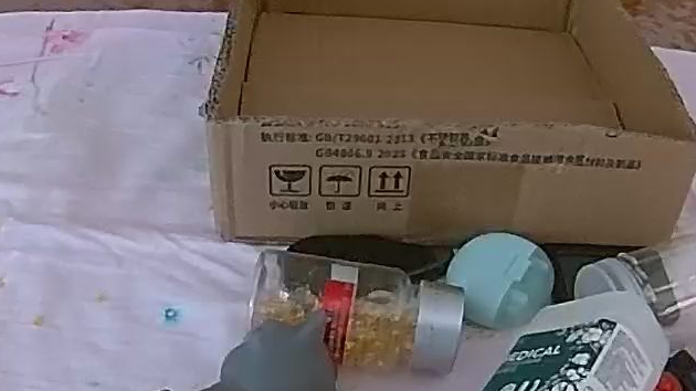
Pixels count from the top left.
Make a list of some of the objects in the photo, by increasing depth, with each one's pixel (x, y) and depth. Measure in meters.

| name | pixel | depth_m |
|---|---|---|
| clear jar with silver lid | [377, 317] | 0.342 |
| light blue ball | [504, 279] | 0.381 |

